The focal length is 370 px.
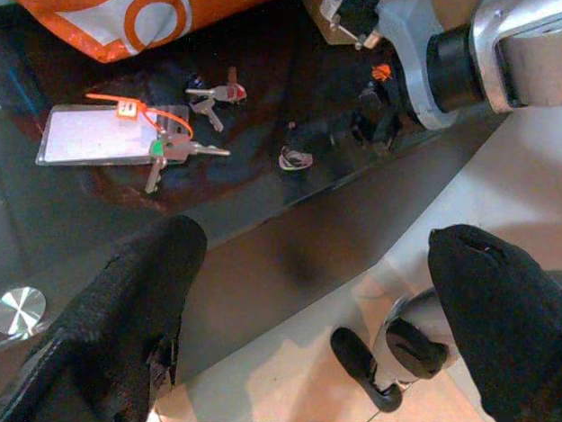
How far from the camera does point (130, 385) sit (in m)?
0.07

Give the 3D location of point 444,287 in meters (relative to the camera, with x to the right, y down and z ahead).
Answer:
(0.041, 0.019, 0.091)

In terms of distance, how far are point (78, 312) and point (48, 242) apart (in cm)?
21.8

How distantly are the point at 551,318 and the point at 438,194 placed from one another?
1.985 feet

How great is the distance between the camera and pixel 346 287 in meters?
0.86

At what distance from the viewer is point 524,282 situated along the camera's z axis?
0.230ft

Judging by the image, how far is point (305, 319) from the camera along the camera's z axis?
805 millimetres

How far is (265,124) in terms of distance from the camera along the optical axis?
31.8 cm

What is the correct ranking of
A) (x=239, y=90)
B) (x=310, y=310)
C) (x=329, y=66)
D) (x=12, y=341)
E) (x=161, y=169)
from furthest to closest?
1. (x=310, y=310)
2. (x=329, y=66)
3. (x=239, y=90)
4. (x=161, y=169)
5. (x=12, y=341)

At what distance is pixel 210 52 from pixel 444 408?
0.80m

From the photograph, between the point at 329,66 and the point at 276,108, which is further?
the point at 329,66

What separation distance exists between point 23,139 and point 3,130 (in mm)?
19

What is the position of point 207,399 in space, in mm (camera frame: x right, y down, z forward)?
(-142, 365, 703)

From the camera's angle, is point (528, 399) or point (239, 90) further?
point (239, 90)

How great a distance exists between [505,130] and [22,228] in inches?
21.40

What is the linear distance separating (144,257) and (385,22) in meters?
0.21

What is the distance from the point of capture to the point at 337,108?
0.34 m

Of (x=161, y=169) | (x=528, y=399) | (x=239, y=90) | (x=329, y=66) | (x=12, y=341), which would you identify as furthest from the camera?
(x=329, y=66)

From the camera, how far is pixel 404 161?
0.34 m

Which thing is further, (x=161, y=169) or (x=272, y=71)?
(x=272, y=71)

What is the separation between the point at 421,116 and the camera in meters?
0.23

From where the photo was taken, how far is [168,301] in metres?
0.08

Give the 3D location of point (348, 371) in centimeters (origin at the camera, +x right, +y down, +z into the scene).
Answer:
(14.1, 33.5, 75.7)
